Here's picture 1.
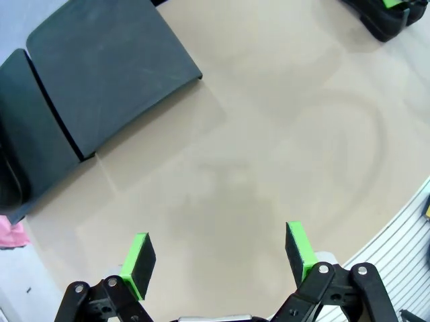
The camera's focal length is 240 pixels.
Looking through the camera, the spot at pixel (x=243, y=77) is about 390 millimetres away.
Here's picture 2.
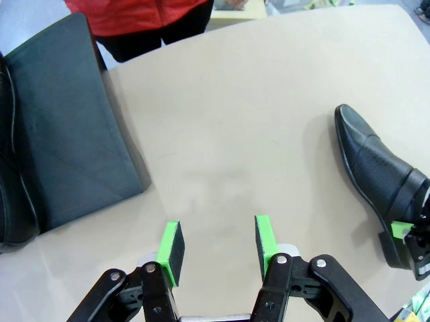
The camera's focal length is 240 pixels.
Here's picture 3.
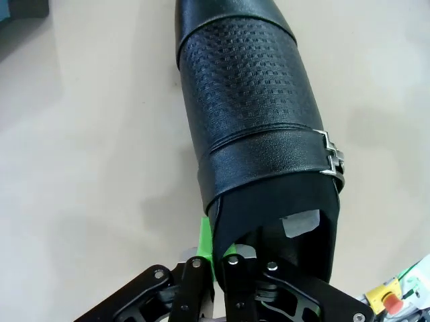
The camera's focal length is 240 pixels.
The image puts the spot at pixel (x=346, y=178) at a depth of 207 millimetres.
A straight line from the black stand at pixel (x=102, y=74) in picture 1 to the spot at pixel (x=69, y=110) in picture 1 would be 74 millimetres long.
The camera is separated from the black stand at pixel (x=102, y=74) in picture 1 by 317 millimetres.
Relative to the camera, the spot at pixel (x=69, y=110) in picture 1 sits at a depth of 318 millimetres.
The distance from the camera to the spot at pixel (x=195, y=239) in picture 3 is 213 millimetres.
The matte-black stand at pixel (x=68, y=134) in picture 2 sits 249 millimetres from the camera.
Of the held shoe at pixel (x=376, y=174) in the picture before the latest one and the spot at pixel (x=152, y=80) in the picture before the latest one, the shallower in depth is the held shoe at pixel (x=376, y=174) in the picture before the latest one.
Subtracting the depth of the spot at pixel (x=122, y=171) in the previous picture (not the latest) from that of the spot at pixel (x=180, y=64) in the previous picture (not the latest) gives 96 millimetres.
